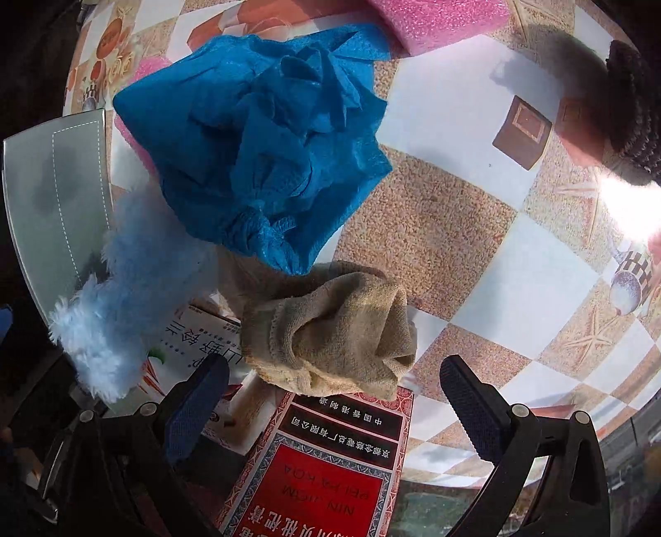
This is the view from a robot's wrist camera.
Camera-to-red patterned box range? Reply in plain English.
Its depth is about 10.2cm.
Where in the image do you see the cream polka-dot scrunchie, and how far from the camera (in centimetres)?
I don't see the cream polka-dot scrunchie anywhere in the frame.
Where in the image do you see a crumpled blue cloth, and how far from the camera (in centimetres)?
(265,141), 5.7cm
Report the depth value at the tan sock. Reply in plain English.
Its depth is about 9.4cm.
